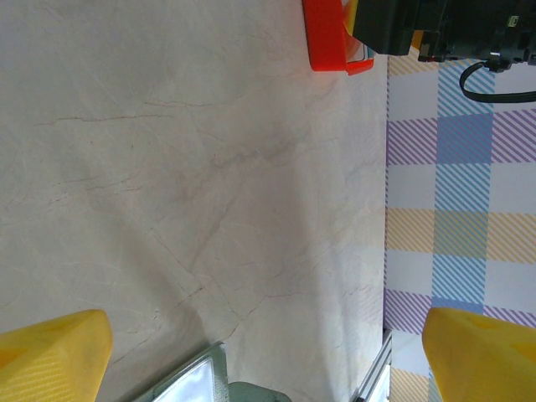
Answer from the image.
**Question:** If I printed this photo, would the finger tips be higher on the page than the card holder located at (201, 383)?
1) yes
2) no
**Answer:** 1)

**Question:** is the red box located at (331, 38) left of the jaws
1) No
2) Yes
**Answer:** 1)

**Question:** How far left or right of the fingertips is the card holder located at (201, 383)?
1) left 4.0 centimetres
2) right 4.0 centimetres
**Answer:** 1)

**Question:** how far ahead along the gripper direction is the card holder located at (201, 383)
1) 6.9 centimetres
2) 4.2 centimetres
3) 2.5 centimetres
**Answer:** 1)

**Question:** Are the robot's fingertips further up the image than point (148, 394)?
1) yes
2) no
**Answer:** 1)

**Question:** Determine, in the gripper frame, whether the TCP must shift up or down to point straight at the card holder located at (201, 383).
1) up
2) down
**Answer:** 2)

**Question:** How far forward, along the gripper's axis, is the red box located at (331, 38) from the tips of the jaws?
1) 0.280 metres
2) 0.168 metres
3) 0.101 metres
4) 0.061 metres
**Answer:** 1)

